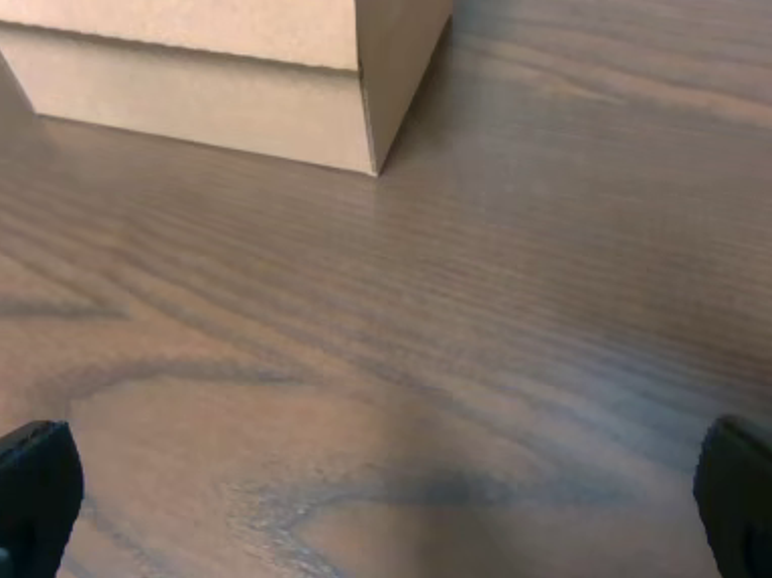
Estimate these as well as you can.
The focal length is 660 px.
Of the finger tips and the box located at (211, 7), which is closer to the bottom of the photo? The finger tips.
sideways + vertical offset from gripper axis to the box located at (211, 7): 6.3 cm left; 4.6 cm up.
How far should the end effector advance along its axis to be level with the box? Around 17.6 cm.
